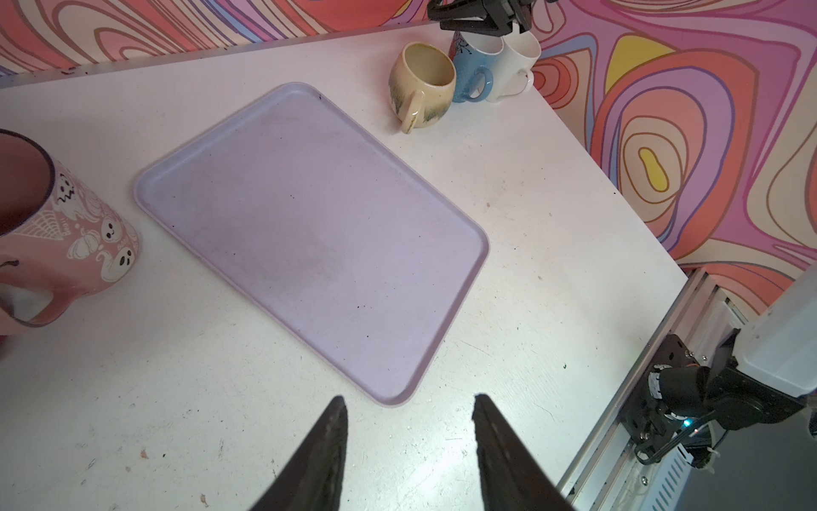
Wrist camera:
If the beige mug located at (424, 84) is tapped gently on its left side as the camera sees it, so it shifts a bit, are the pink ghost mug located at (88, 234) and the beige mug located at (424, 84) closer together or further apart afterwards?
Answer:
Further apart
With the origin at the pink ghost mug located at (88, 234) and x increasing to the right in the image, is the beige mug located at (424, 84)'s x coordinate positive or negative?
Answer:
Positive
Suppose the beige mug located at (424, 84) and the pink ghost mug located at (88, 234) were shifted, keeping their distances from the camera, so it looked straight through both. Which would be in front, the beige mug located at (424, 84) or the pink ghost mug located at (88, 234)?
Answer:
The pink ghost mug
